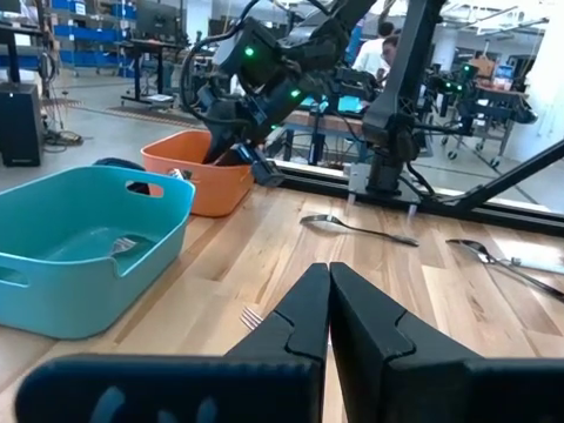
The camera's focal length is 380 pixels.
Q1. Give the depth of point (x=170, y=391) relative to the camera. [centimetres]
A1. I'd say 3.5 centimetres.

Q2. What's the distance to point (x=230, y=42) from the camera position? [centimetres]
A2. It's roughly 48.2 centimetres from the lens.

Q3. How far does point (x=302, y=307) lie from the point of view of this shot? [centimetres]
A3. Its depth is about 7.6 centimetres.

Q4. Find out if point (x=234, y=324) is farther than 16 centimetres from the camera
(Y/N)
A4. Y.

